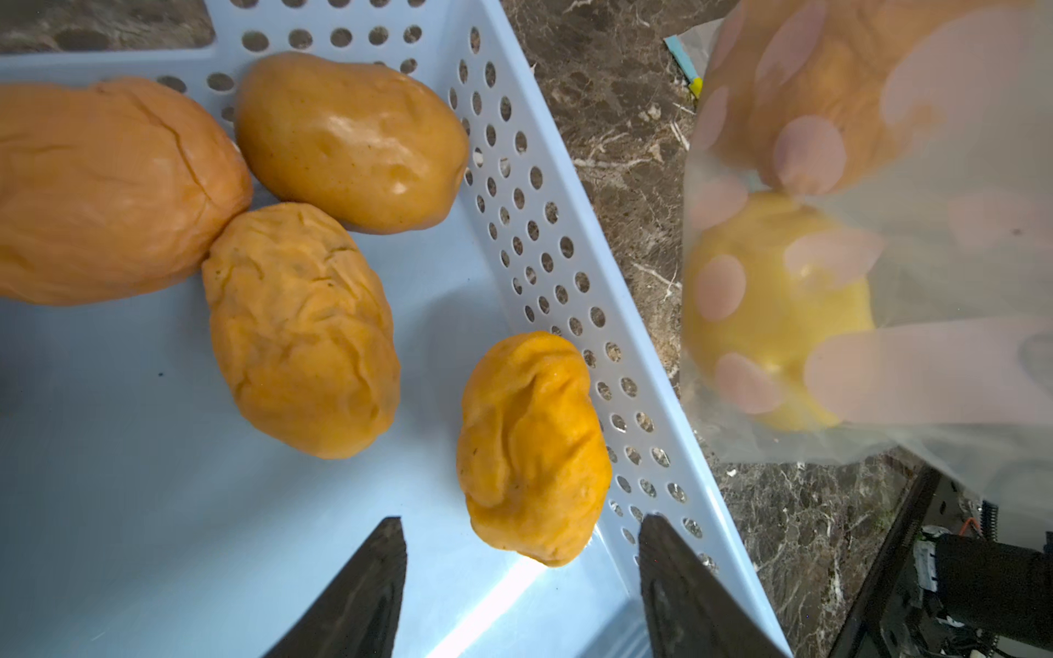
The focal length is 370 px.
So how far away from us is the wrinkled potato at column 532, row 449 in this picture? 0.136 m
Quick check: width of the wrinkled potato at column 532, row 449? 0.059 m
